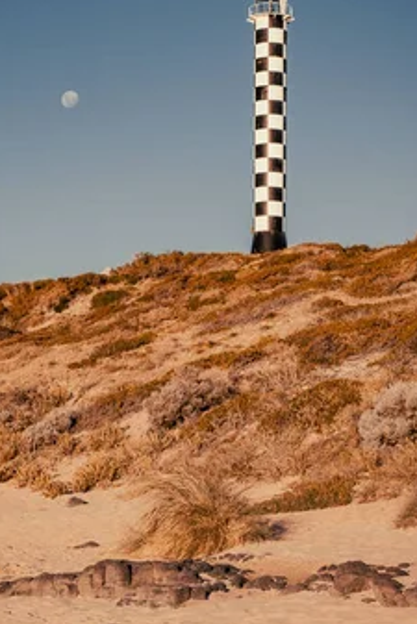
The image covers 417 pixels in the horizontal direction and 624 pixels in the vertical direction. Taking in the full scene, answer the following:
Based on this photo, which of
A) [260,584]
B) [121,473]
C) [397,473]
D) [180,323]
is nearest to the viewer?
[260,584]

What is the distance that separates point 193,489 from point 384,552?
128 inches

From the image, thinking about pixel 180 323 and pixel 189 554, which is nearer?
pixel 189 554

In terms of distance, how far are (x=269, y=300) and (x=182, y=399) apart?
404 inches

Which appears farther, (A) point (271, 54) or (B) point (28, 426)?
(A) point (271, 54)

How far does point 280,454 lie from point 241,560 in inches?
227

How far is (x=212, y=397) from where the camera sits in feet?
79.7

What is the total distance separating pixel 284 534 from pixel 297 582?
2928 millimetres

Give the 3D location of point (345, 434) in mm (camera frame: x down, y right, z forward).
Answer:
(2462, 2753, 19791)

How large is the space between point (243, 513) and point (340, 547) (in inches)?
76.4

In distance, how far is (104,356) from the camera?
3173 cm

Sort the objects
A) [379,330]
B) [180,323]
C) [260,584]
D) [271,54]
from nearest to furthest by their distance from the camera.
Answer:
[260,584] → [379,330] → [180,323] → [271,54]

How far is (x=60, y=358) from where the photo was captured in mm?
32806

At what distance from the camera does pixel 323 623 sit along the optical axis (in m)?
10.9

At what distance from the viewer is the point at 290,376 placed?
24273 mm

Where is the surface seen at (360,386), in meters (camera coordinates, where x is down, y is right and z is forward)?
(1.66, 3.39, 22.02)

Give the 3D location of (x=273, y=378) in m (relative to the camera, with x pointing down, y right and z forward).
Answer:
(1.67, 1.61, 24.45)

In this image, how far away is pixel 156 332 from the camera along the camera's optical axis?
33712mm

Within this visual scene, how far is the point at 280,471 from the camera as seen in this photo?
19.4m

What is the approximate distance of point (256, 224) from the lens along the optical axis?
151ft

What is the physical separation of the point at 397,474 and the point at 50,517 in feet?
22.5

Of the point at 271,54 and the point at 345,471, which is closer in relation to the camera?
the point at 345,471

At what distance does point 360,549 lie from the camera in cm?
1437
